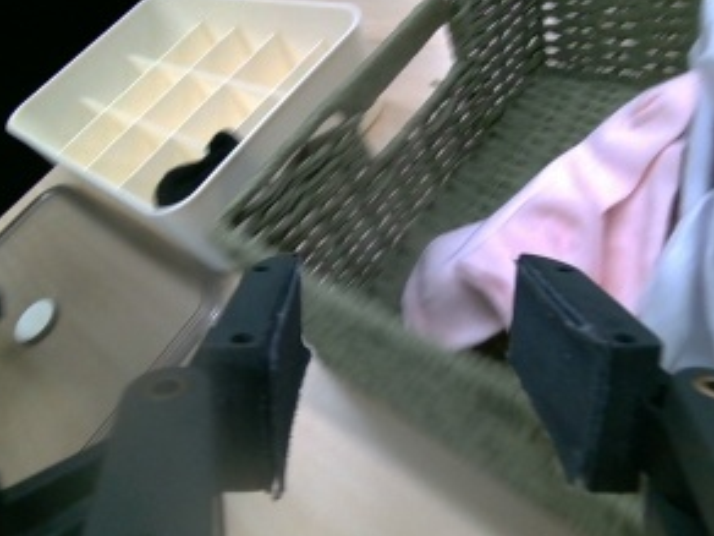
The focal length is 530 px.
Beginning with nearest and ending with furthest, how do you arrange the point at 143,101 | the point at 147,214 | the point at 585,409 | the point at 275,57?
the point at 585,409 < the point at 147,214 < the point at 275,57 < the point at 143,101

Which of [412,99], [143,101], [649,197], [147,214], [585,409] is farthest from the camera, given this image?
[143,101]

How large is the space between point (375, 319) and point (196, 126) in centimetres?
31.1

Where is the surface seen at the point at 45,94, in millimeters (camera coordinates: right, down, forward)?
(-285, -159, 483)

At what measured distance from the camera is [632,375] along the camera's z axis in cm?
6.8

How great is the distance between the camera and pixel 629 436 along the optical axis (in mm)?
71

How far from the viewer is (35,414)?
1.174 ft

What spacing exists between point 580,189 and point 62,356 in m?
0.356

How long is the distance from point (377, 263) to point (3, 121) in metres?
1.239

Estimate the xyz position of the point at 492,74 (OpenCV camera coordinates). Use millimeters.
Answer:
(84, -119, 324)

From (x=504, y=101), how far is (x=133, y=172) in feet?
0.947

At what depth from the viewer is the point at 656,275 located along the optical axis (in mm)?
188

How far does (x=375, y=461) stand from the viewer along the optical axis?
25.9 centimetres

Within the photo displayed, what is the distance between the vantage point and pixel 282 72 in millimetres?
454

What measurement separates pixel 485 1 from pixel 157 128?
0.269 meters

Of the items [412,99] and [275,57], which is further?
[275,57]

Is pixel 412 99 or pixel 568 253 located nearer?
pixel 568 253

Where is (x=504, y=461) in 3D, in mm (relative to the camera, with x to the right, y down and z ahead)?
(55, 72, 199)

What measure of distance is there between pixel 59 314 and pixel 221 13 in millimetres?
291

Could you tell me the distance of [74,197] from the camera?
49.6 centimetres

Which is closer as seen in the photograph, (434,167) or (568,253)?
(568,253)

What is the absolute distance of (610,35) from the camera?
31.9cm

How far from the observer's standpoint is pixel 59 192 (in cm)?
51.2
